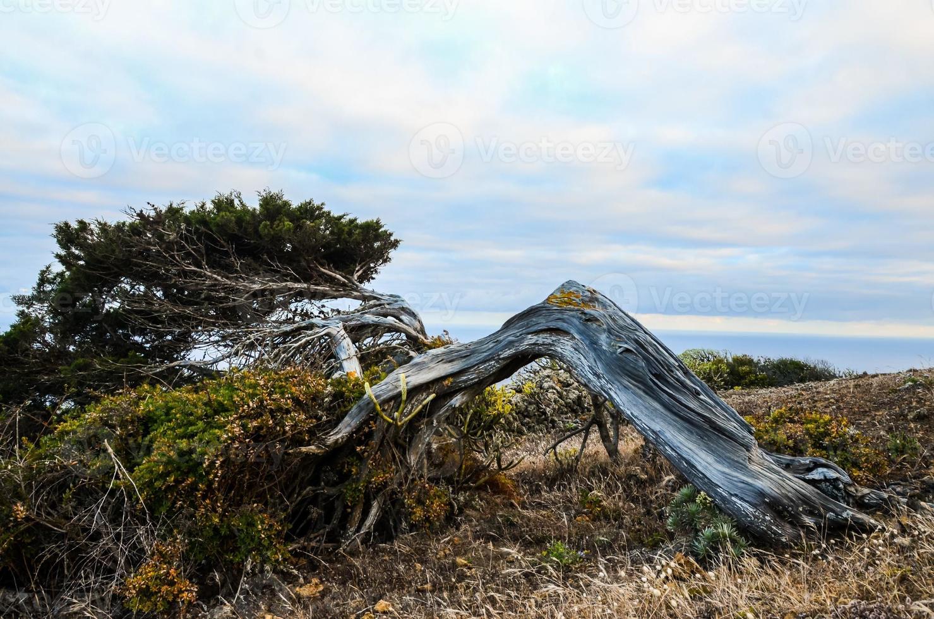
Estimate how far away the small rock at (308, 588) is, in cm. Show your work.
Edge pixels: (295, 588), (324, 588)
Actual span ≈ 22.8 cm
Span in the image = 324 - 295 = 29 px
Focal length ≈ 630 px
Depth = focal length * actual span / span in the image = 630 * 22.8 / 29 = 495.3 cm
